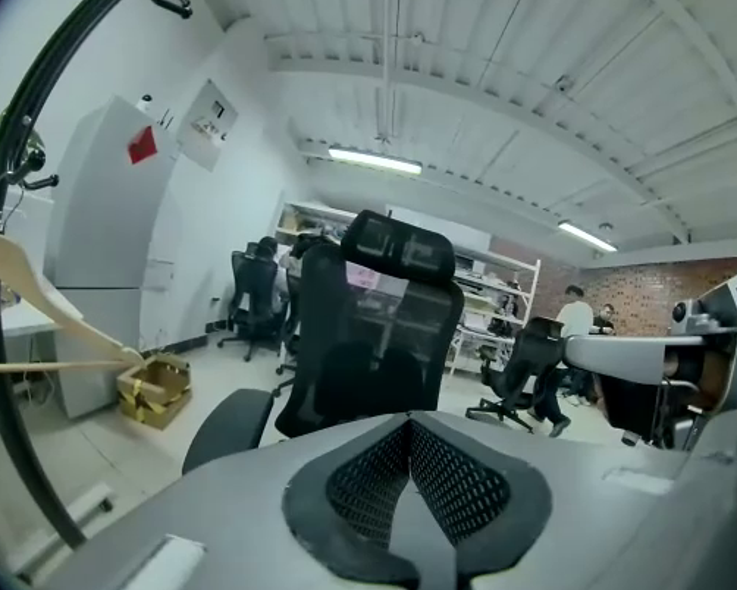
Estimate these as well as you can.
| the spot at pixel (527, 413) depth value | 6.2 feet |
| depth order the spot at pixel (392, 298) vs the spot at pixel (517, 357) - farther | The spot at pixel (517, 357) |
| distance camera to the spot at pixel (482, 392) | 7.7 feet |
